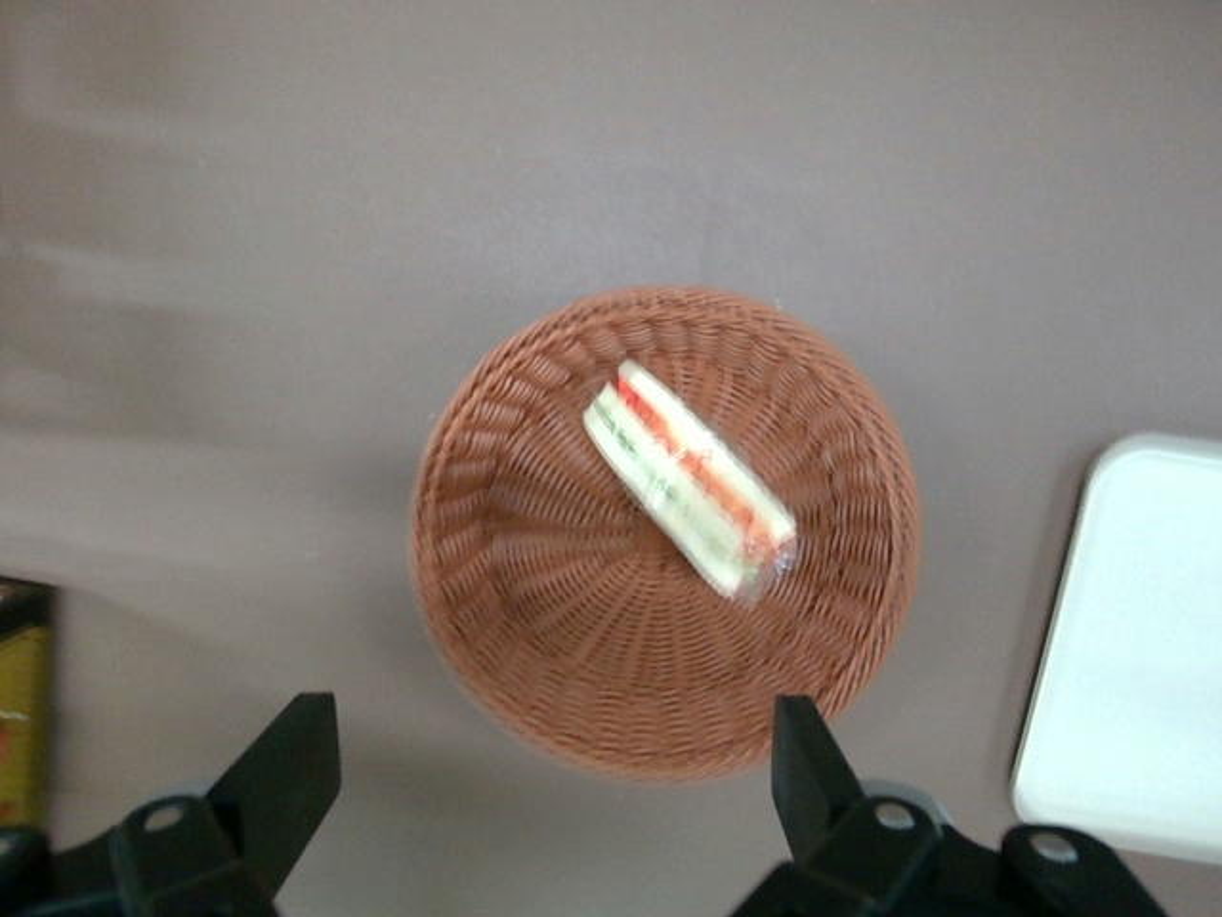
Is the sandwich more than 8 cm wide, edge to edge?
nope
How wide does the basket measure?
29.0 cm
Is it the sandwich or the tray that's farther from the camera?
the tray
